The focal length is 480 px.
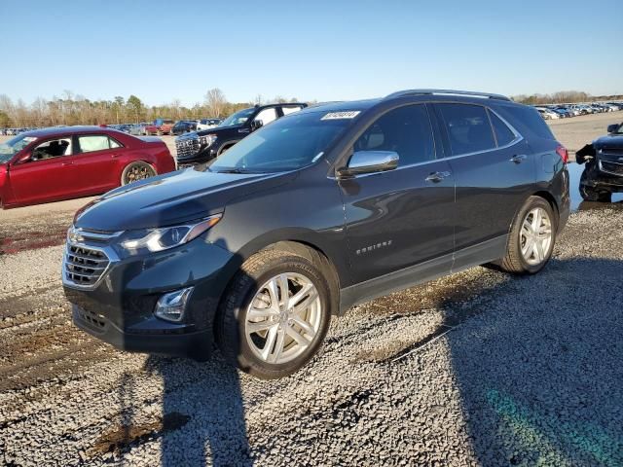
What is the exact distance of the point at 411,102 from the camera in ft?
13.1

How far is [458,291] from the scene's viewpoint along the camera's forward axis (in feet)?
14.7

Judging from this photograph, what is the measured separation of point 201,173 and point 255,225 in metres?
1.20

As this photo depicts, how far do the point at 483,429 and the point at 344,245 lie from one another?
1412mm

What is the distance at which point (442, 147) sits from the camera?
404 centimetres

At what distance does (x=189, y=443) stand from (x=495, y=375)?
1.87 meters

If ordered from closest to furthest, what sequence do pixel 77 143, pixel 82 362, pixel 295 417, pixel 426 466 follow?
pixel 426 466, pixel 295 417, pixel 82 362, pixel 77 143

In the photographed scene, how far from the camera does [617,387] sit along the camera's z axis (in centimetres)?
282

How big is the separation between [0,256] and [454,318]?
5.82 m

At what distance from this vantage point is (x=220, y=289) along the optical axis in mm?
2842

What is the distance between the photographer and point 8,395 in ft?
9.95

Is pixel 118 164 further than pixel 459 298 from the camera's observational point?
Yes

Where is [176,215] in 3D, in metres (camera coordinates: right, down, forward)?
(-0.79, -0.11, 2.83)

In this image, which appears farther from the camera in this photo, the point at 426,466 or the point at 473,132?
the point at 473,132

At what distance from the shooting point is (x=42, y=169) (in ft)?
30.7

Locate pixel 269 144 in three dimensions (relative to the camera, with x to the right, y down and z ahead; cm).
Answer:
(-36, -77, 413)

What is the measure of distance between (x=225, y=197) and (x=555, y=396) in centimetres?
227

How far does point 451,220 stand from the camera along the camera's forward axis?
3984mm

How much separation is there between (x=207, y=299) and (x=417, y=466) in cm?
142

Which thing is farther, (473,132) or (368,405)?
(473,132)

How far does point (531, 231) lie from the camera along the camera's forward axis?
4809mm

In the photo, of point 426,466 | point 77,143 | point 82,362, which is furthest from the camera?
point 77,143

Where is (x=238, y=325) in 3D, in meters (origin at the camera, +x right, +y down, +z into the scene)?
(-0.44, 0.55, 2.87)
